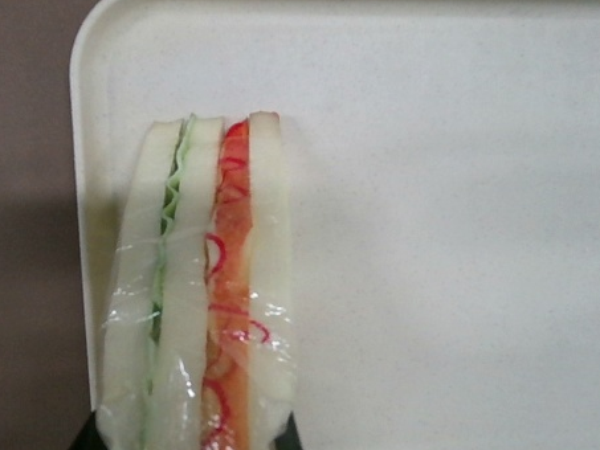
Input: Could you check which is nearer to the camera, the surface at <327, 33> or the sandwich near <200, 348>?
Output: The sandwich near <200, 348>.
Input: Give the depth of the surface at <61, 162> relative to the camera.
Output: Around 19.5 cm.
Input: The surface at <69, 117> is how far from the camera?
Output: Around 19.3 cm.
